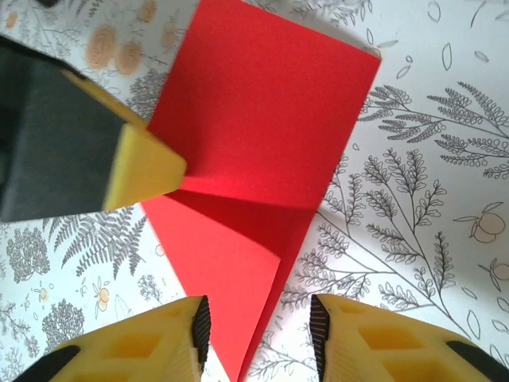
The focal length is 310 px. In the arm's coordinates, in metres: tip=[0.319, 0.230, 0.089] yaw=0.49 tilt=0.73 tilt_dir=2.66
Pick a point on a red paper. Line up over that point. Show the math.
Red paper: at (264, 93)
Where the gripper would land: (328, 276)
Error right in the picture ≈ -0.021 m
Error up in the picture ≈ 0.095 m
Picture right, in the arm's axes = (cos(yaw), sin(yaw)) = (cos(0.49), sin(0.49)) = (0.882, 0.471)
Picture up, in the arm's axes = (-sin(yaw), cos(yaw)) = (-0.471, 0.882)
Move = error right × picture right + error up × picture up = -0.021 × (0.882, 0.471) + 0.095 × (-0.471, 0.882) = (-0.063, 0.074) m
Goal = tip + move = (0.319, 0.230) + (-0.063, 0.074) = (0.256, 0.304) m
Length of the move = √((-0.063)² + 0.074²) = 0.097 m
Already lined up (within 0.02 m)? 0.097 ≥ 0.02, so no
